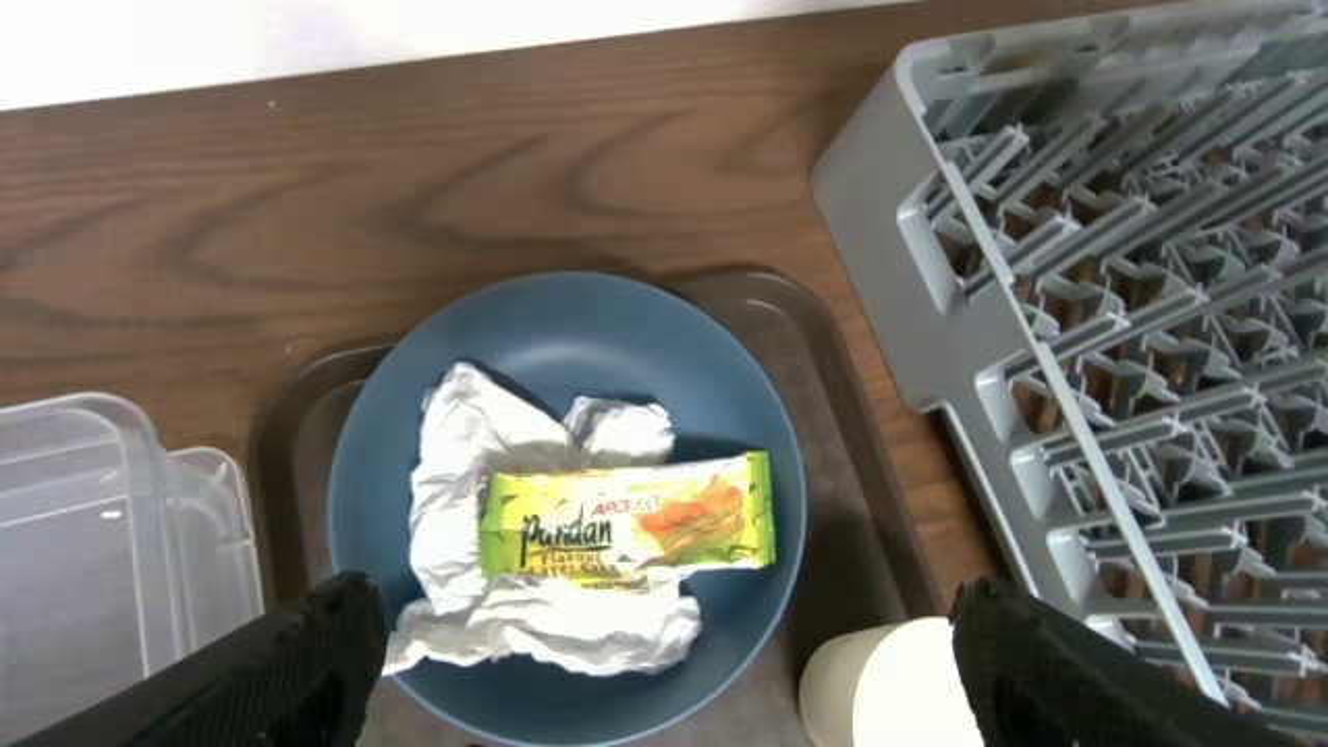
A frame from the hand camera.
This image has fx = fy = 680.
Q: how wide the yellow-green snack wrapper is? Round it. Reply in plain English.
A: I'd estimate 5 cm.
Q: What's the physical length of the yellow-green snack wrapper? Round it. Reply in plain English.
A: 13 cm or so.
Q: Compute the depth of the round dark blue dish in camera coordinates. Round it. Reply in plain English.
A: It's about 33 cm away.
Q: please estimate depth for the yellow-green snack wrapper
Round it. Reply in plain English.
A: Close to 30 cm.
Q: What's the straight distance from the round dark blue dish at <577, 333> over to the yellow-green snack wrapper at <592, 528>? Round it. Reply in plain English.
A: They're about 10 cm apart.
